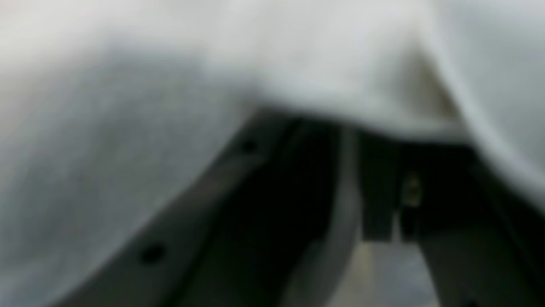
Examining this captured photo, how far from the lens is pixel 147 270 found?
64 millimetres

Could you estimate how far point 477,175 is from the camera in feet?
0.231

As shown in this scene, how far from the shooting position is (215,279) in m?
0.068

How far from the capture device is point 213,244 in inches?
2.63

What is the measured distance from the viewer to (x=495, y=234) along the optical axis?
0.063 metres

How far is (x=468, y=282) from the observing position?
75mm

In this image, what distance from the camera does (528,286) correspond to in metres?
0.054

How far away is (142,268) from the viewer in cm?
6.5
